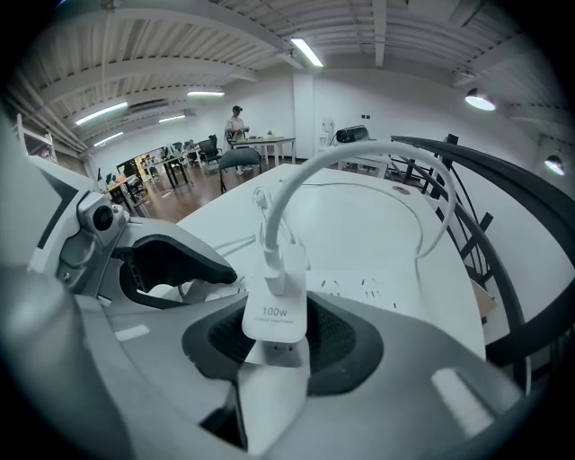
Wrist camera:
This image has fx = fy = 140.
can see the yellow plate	0.
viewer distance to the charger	71 millimeters.
